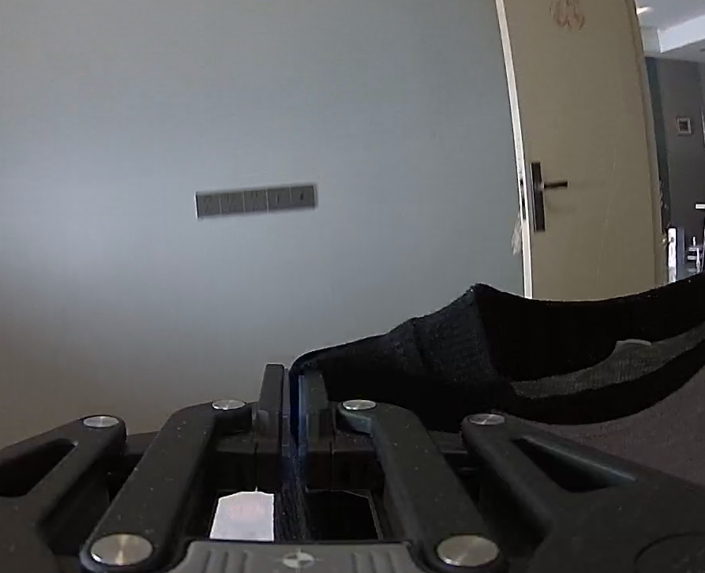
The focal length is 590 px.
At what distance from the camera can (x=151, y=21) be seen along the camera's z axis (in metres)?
1.920

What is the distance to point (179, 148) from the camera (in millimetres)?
2003

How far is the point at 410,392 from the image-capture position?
0.155 metres

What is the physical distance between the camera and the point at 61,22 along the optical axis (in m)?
1.832

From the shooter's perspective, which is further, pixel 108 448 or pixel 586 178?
pixel 586 178

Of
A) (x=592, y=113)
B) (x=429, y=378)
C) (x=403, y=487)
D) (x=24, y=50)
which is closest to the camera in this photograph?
(x=403, y=487)

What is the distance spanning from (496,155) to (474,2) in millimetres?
646

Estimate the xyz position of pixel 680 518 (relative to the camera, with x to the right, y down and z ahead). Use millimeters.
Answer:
(44, 31, 65)

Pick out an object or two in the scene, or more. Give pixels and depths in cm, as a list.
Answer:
- cream door [568,90]: 212.4 cm

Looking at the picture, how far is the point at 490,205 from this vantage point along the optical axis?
2.255m

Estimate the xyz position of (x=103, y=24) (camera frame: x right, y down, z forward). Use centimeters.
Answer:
(-90.6, -95.9, 187.6)

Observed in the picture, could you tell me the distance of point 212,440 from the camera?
0.318ft

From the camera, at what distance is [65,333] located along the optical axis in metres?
1.960

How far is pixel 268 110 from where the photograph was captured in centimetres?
206.1

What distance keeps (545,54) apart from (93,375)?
82.92 inches

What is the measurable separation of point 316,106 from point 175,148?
541mm

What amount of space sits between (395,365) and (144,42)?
2.130 m

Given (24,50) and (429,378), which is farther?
(24,50)
